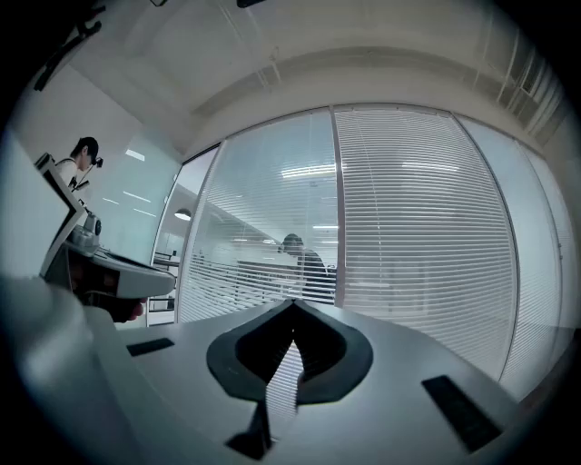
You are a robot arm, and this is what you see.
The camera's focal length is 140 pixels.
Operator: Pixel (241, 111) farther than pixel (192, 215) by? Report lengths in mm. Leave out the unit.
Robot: 301
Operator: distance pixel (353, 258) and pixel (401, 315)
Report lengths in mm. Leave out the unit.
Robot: 293
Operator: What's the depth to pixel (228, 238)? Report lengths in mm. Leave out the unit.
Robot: 767
